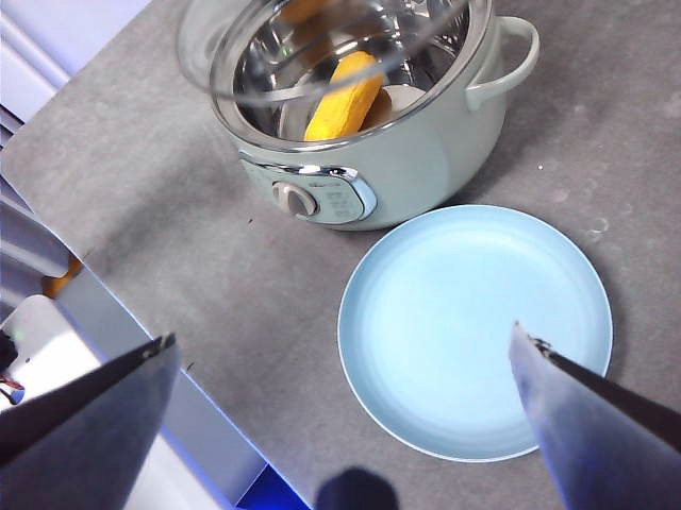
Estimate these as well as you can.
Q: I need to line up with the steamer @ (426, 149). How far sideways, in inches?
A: right: 2.3 in
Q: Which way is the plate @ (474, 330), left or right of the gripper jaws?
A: right
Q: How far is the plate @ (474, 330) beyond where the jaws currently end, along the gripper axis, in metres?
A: 0.211 m
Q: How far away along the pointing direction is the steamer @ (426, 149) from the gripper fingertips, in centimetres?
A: 24.3 cm
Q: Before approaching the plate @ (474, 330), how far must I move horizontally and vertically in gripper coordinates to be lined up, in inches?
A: right: 3.9 in, then down: 4.7 in
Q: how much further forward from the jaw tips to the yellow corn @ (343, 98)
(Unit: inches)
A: 13.0 in
